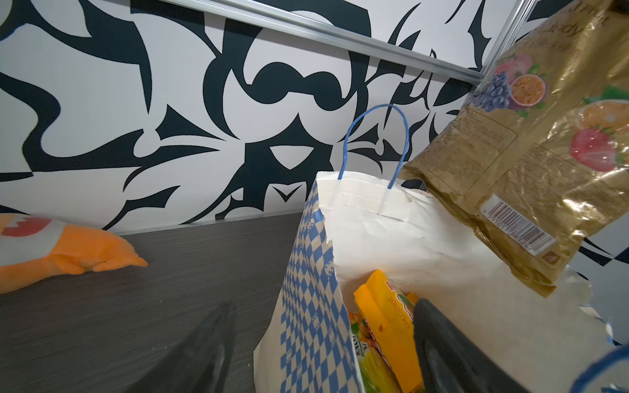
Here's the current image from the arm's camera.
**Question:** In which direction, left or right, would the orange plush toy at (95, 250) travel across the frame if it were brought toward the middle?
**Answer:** right

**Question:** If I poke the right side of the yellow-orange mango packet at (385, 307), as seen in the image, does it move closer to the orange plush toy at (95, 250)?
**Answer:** yes

